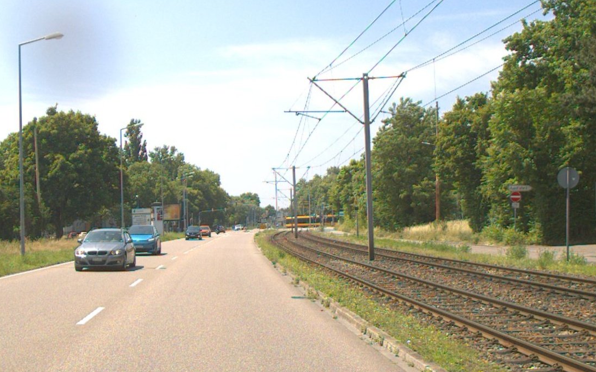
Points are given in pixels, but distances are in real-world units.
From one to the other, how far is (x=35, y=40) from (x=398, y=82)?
1473 centimetres

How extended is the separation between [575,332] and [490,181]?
43767 millimetres

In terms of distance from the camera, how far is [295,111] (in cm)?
3647

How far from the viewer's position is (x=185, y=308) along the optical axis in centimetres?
1599

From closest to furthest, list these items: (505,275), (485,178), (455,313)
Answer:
(455,313) < (505,275) < (485,178)

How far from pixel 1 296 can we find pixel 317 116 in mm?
20179

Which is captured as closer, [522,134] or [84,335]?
[84,335]

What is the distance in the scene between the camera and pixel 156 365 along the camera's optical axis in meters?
9.46

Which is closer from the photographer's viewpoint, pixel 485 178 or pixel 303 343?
pixel 303 343

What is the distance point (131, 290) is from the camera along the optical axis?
1994 centimetres

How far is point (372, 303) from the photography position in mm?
16272

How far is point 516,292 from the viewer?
18.2 meters

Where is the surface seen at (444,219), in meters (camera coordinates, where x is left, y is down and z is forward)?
(-13.01, 2.82, 80.11)

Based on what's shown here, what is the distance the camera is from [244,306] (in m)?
16.9

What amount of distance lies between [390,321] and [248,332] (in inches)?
84.3

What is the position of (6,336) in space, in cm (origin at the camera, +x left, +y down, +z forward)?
(398, 196, 1174)

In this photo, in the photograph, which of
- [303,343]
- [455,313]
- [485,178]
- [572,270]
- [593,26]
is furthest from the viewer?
[485,178]

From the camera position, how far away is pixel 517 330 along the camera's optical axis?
521 inches

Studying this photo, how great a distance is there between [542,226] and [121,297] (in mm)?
37928

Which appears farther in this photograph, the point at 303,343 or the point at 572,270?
the point at 572,270

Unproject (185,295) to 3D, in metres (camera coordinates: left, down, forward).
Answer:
(2.48, 2.29, 19.28)

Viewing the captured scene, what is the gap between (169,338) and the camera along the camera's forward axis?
38.7 feet

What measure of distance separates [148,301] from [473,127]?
46232 mm
